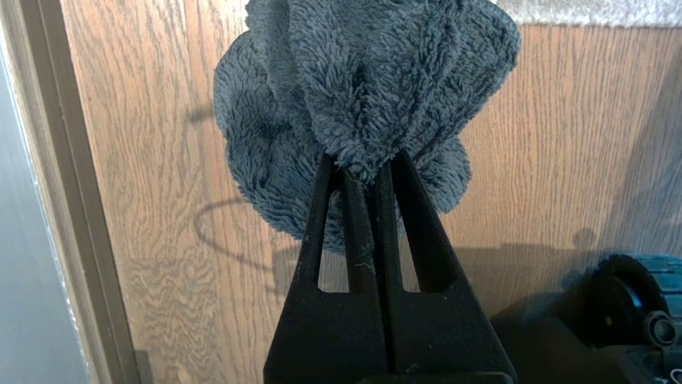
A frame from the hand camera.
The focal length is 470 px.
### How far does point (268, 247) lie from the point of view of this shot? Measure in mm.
Estimated at 550 mm.

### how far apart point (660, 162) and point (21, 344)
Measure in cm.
approx 67 cm

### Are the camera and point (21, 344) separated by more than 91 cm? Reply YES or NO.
NO

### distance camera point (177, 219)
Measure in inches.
Its depth is about 21 in.

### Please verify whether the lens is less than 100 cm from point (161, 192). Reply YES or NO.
YES

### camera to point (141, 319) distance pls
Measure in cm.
59 cm or so.

